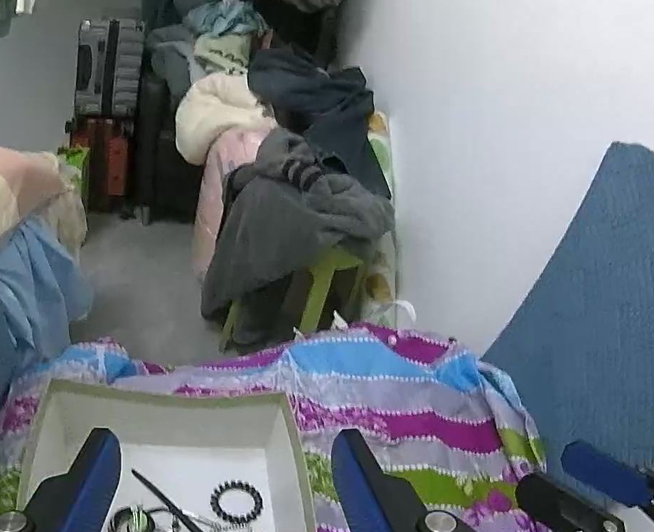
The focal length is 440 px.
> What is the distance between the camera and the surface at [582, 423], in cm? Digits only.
52.4
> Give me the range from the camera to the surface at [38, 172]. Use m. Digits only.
0.547
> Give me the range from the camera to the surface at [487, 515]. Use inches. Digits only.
19.6
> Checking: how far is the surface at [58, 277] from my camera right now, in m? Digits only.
0.640
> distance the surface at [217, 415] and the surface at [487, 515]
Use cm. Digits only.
39.3
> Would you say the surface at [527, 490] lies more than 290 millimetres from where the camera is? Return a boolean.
false
